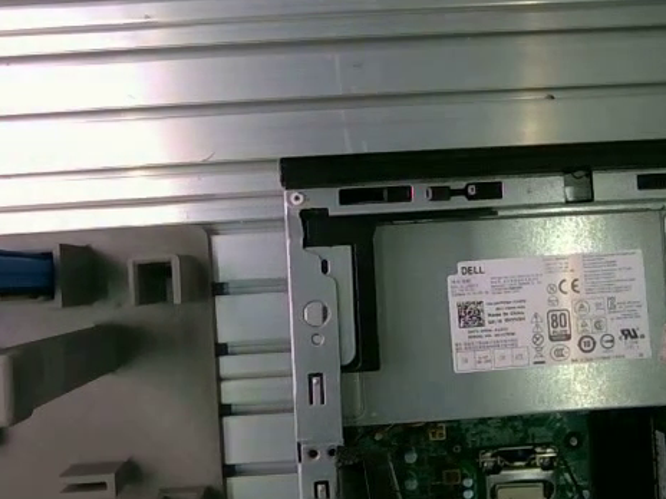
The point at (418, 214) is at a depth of 213 mm.
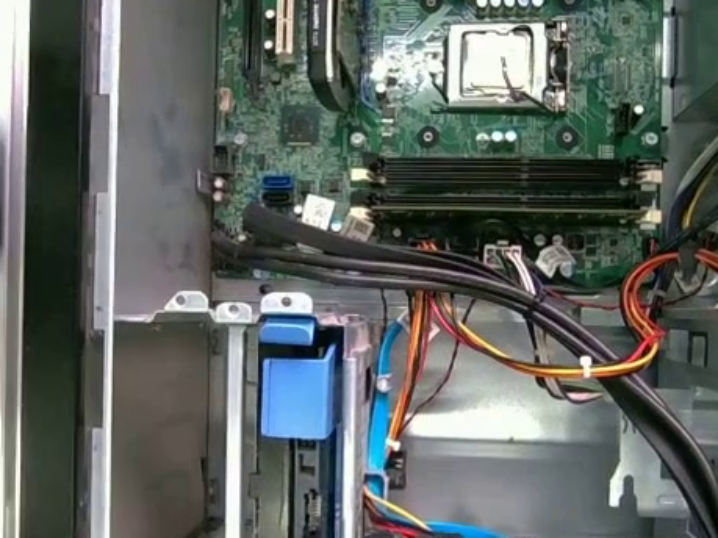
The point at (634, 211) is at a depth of 299 mm.
